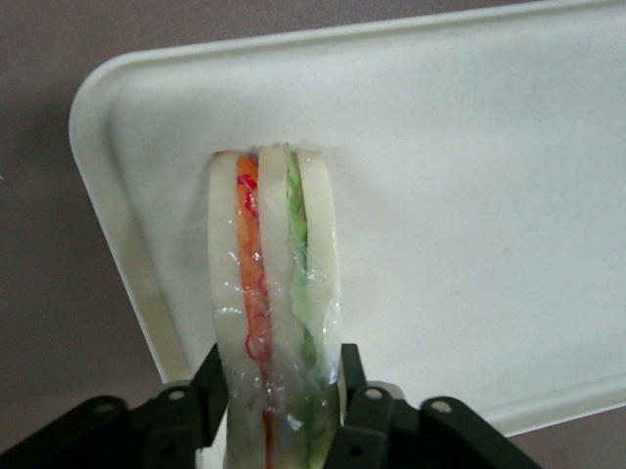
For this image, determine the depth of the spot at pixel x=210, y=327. 19.0 cm from the camera.
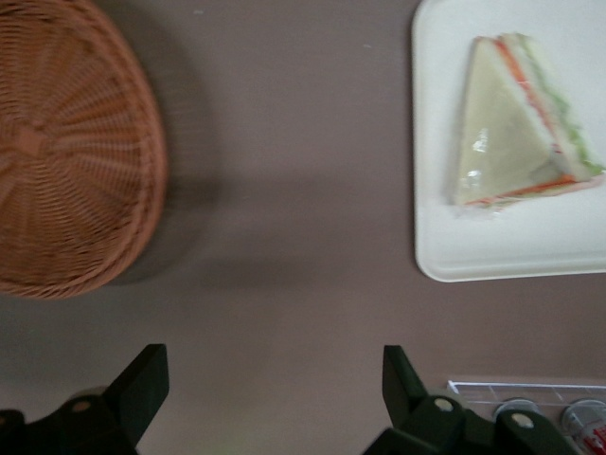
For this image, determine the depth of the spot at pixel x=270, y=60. 32.2 cm from the camera.
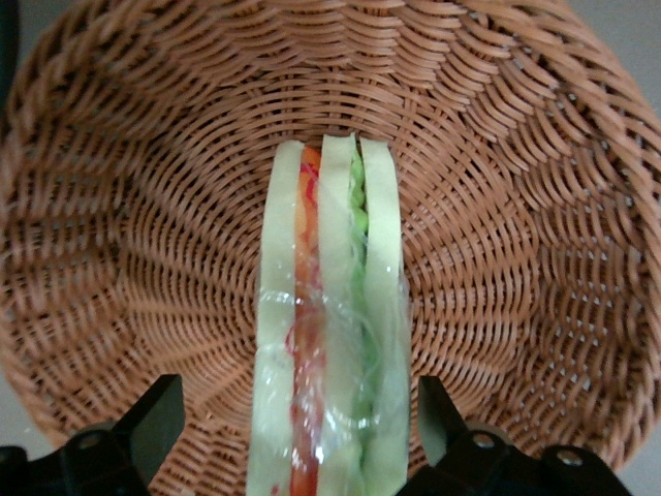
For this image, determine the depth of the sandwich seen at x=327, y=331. 13.0 cm from the camera.
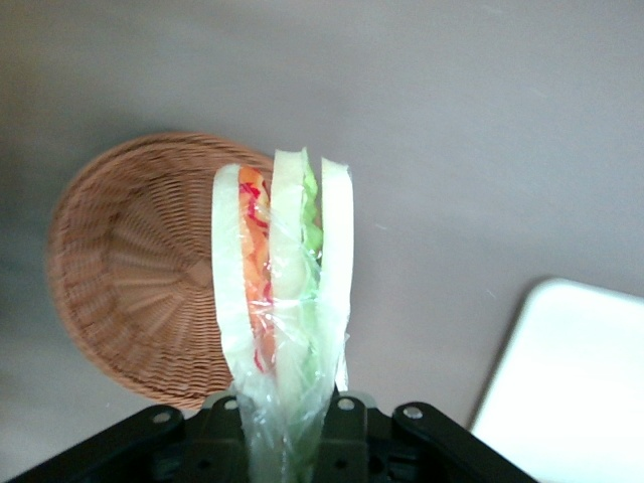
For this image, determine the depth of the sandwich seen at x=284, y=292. 13.1 cm from the camera.
